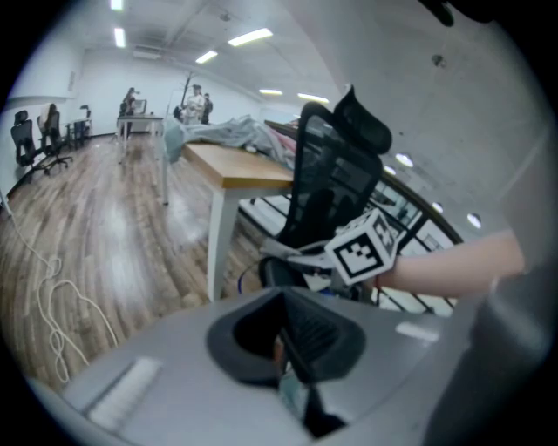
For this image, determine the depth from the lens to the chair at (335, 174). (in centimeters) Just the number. 44.1
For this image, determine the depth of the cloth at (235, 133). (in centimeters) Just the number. 54.2
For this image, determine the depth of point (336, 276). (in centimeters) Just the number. 18.5
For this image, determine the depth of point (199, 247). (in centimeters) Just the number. 90.2
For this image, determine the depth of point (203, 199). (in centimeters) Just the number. 139.7
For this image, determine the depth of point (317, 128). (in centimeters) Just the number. 33.9
